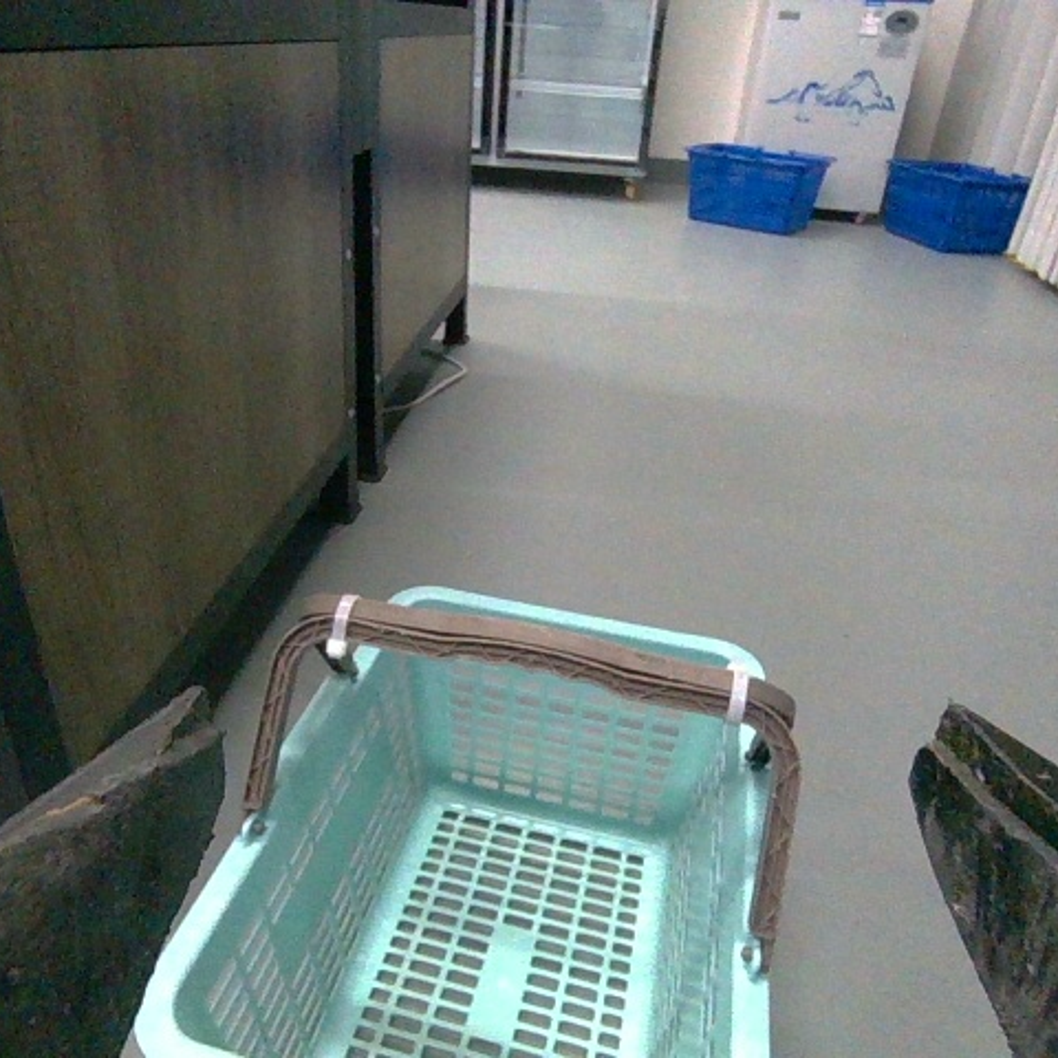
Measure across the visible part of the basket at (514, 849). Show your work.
Real size ~ 28.5 cm
Edges: (245, 823), (790, 823)
Size in the image = 790 - 245 = 545 px
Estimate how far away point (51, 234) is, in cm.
50.5
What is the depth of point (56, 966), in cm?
7.0
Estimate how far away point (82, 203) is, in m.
0.53
